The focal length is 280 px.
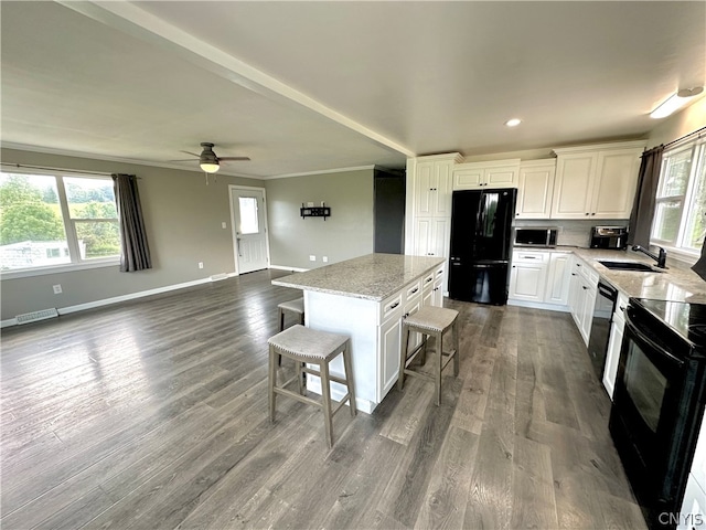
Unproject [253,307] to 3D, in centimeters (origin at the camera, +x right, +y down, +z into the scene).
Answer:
(-155, 66, 438)

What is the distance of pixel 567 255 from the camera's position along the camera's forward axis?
3.77 meters

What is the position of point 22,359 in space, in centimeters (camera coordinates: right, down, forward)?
(-336, 96, 286)

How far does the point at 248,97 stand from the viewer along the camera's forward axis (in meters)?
2.35

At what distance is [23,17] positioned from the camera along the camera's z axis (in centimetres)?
138

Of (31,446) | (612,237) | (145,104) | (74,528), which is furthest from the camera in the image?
(612,237)

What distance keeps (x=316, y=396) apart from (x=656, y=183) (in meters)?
4.04

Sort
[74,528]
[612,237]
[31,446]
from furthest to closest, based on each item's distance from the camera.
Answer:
[612,237]
[31,446]
[74,528]

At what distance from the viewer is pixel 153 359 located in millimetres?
2809

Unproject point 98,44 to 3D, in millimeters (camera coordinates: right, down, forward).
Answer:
(-1451, -1256, 1607)

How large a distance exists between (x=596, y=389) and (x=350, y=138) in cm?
354

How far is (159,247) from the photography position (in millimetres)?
5258

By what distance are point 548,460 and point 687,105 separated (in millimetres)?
3371

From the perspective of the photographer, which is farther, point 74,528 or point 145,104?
point 145,104

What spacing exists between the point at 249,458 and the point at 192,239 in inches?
205

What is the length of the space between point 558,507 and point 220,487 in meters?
1.70

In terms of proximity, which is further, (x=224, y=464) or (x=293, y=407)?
(x=293, y=407)

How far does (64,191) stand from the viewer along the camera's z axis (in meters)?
4.14

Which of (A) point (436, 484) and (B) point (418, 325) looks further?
(B) point (418, 325)

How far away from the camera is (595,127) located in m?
3.22

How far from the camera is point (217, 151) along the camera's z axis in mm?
4320

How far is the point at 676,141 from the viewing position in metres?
2.64

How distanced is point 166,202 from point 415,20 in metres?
5.45
